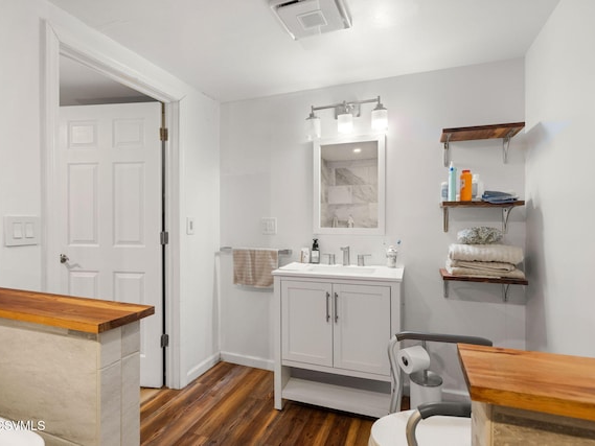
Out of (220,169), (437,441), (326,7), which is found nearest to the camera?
(437,441)

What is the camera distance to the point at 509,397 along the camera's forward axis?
568mm

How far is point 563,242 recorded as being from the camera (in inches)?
61.0

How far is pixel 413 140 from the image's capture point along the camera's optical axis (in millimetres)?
2269

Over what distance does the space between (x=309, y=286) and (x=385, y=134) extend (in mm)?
1166

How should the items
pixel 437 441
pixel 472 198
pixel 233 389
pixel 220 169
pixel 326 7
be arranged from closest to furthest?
pixel 437 441
pixel 326 7
pixel 472 198
pixel 233 389
pixel 220 169

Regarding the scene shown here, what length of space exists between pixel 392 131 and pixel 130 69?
1.70 metres

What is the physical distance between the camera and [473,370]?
0.65 m

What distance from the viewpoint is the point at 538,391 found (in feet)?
1.88

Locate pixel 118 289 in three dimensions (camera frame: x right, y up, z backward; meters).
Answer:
(-1.27, -0.48, -2.33)

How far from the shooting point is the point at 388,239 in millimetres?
2325

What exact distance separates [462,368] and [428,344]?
5.72 ft

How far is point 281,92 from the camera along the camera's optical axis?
8.51 ft

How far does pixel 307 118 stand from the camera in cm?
248

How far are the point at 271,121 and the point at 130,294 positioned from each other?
167 cm

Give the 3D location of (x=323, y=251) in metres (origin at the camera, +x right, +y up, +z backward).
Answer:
(0.19, -0.21, -2.49)

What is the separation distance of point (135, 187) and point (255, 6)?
144 cm

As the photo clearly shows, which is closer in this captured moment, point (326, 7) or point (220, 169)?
point (326, 7)

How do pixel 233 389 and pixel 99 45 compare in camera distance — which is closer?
pixel 99 45

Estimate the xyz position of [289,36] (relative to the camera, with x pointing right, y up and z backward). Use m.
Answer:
(-0.05, 1.02, -1.81)

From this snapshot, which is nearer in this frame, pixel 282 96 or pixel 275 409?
pixel 275 409

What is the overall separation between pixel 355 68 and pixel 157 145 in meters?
1.44

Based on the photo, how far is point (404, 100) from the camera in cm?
229
